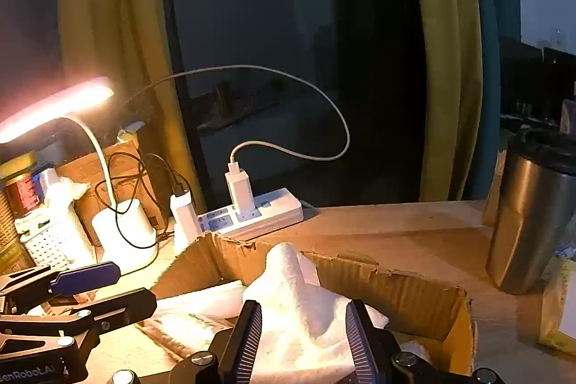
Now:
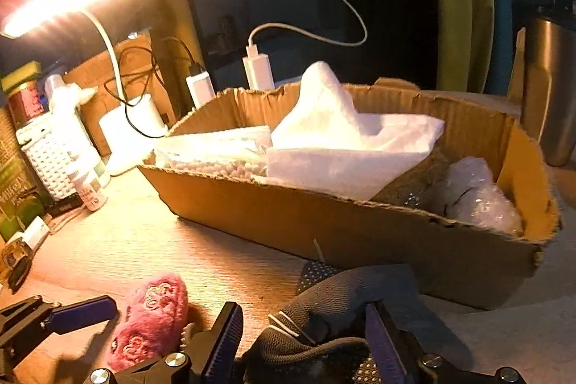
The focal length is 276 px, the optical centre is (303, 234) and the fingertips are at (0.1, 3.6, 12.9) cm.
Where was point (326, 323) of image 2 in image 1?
out of view
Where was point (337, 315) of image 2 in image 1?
out of view
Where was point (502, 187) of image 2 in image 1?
[441, 362]
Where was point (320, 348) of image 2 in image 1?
out of view
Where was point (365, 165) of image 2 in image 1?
out of view
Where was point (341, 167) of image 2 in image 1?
out of view
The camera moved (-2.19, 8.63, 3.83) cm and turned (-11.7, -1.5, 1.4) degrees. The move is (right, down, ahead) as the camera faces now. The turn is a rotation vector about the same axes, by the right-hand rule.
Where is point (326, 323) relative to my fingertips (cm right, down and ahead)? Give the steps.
In image 1: out of view, so can't triangulate
Depth ≈ 11.8 cm
Right of the camera ≈ 1.0 cm
Down from the camera ≈ 4.0 cm
From the fingertips = (right, down, depth) − fingertips = (1.0, 4.0, 11.8) − (0.1, 3.6, 12.9) = (0.9, 0.4, -1.1) cm
Between the fingers? yes
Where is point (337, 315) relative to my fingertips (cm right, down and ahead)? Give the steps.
In image 1: out of view, so can't triangulate
Depth ≈ 11.7 cm
Right of the camera = (x − centre x) × depth / focal length = (337 − 303) × 11.7 / 276 = 1.4 cm
Down from the camera = (y − centre y) × depth / focal length = (315 − 234) × 11.7 / 276 = 3.4 cm
From the fingertips = (right, down, depth) − fingertips = (1.4, 3.4, 11.7) − (0.1, 3.6, 12.9) = (1.3, -0.2, -1.2) cm
Between the fingers? yes
